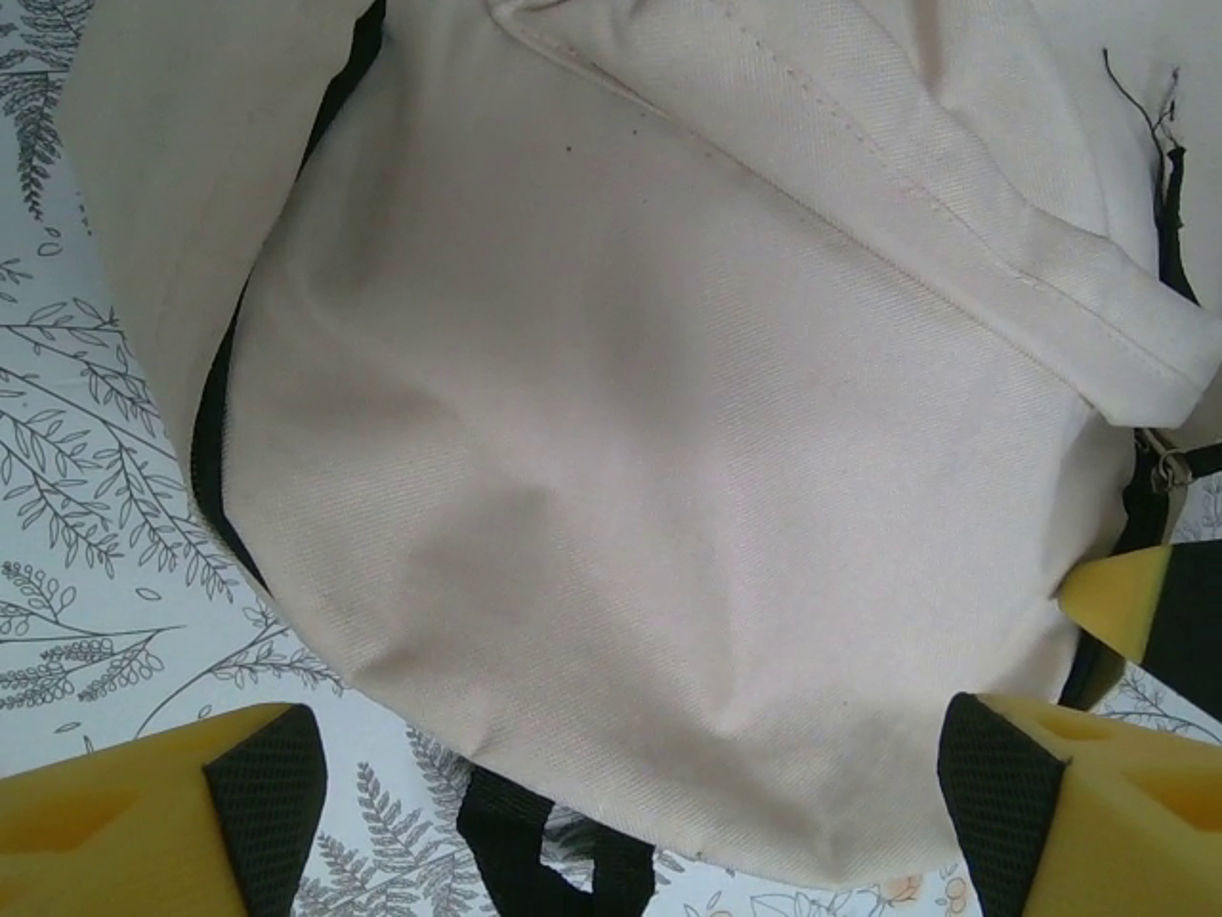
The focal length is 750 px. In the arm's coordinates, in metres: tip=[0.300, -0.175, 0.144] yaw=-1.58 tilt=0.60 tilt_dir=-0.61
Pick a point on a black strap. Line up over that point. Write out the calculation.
Black strap: at (545, 841)
Where the gripper would land: (505, 625)
Offset right in the image ≈ 0.022 m
Offset up in the image ≈ -0.076 m
Image right, in the arm's axes = (cos(yaw), sin(yaw)) = (cos(-1.58), sin(-1.58)) = (-0.009, -1.000)
Image up, in the arm's axes = (-sin(yaw), cos(yaw)) = (1.000, -0.009)
Move = offset right × image right + offset up × image up = 0.022 × (-0.009, -1.000) + (-0.076) × (1.000, -0.009) = (-0.076, -0.021) m
Goal = tip + move = (0.300, -0.175) + (-0.076, -0.021) = (0.224, -0.196) m
Length of the move = √((-0.076)² + (-0.021)²) = 0.079 m
Lined up before moving (within 0.02 m)? 0.079 ≥ 0.02, so no
